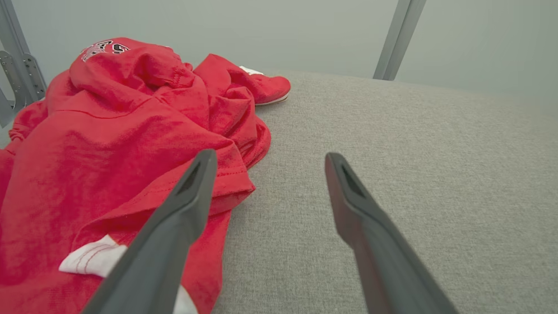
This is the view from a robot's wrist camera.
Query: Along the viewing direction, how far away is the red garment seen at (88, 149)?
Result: 15.7 centimetres
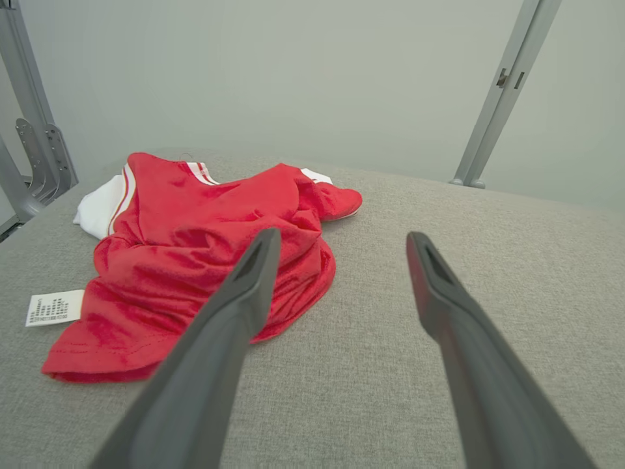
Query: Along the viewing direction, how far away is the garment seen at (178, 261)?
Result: 19.2 centimetres
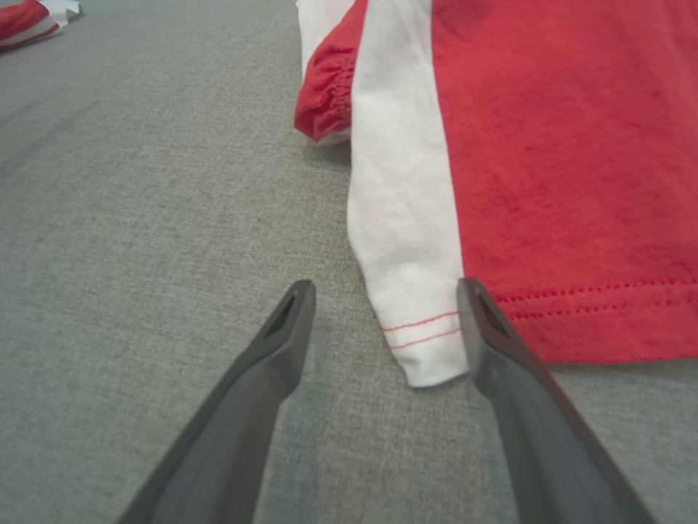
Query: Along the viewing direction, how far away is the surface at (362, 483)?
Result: 8.5 centimetres
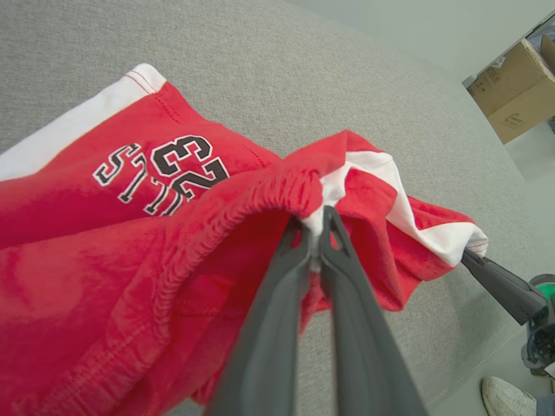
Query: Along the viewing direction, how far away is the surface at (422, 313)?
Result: 21.2 centimetres
